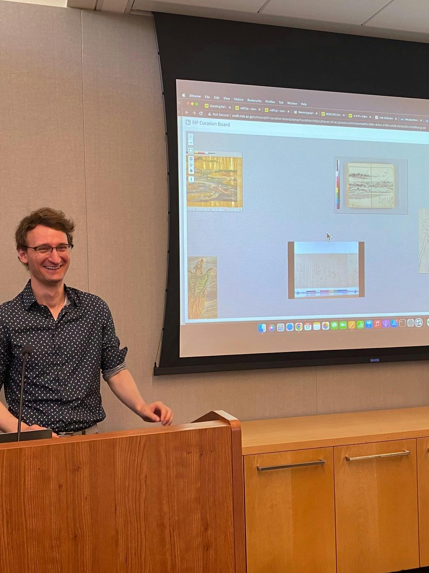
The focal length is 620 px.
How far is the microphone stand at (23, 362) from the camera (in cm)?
144.0
